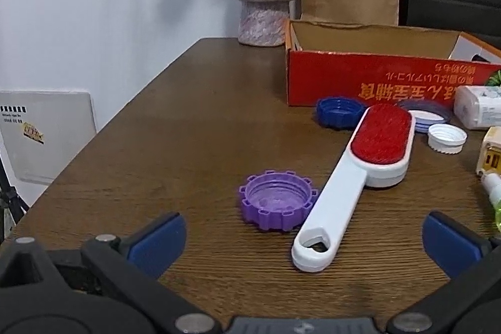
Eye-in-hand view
Would a depth camera at this viewpoint give the purple cap at 275,199 a greater depth reading than the blue cap at 341,113?

no

For someone behind the camera facing the same way, is the cardboard box at 372,64 on their right-hand side?

yes

If the lens is focused on the purple cap at 275,199, should I tell the photographer to turn the focus nearer or farther to sharpen the blue cap at 341,113?

farther

Would the horizontal pixel coordinate of the centre be larger than that of the cardboard box at 372,64?

no

